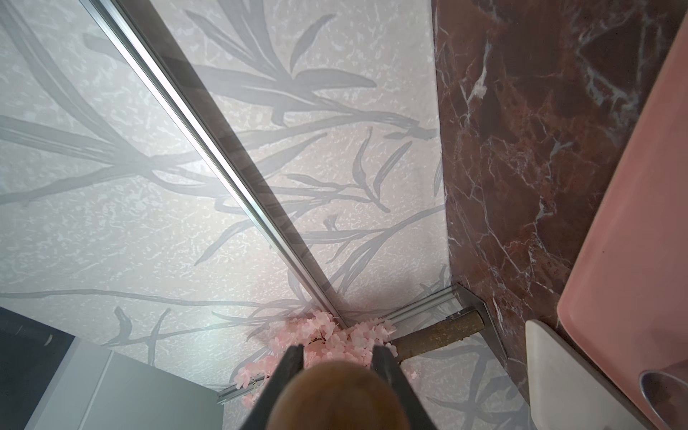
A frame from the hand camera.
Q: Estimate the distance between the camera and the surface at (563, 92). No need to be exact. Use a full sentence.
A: The depth of the surface at (563, 92) is 22 cm.
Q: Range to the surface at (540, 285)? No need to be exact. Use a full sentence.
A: Seen from the camera, the surface at (540, 285) lies at a depth of 36 cm.
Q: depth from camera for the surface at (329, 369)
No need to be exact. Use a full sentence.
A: Looking through the camera, the surface at (329, 369) is about 7 cm away.
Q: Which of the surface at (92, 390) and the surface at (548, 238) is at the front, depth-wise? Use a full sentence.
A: When the surface at (92, 390) and the surface at (548, 238) are compared by distance to the camera, the closer is the surface at (548, 238).
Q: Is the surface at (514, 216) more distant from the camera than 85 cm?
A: No.
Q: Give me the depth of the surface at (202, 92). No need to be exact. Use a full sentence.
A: The distance from the camera to the surface at (202, 92) is 37 cm.
